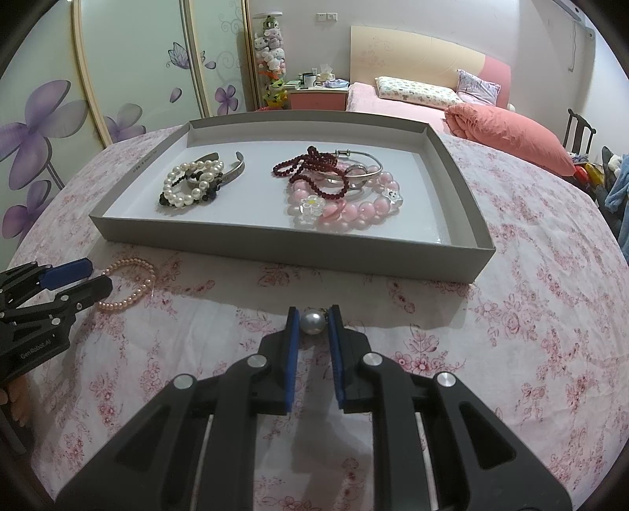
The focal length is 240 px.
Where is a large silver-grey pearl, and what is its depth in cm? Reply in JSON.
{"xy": [313, 320], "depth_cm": 11.6}
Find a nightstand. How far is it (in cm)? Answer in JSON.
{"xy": [317, 98], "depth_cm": 156.8}
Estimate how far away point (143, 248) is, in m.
0.166
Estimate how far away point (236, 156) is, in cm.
23.5
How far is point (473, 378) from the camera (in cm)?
9.8
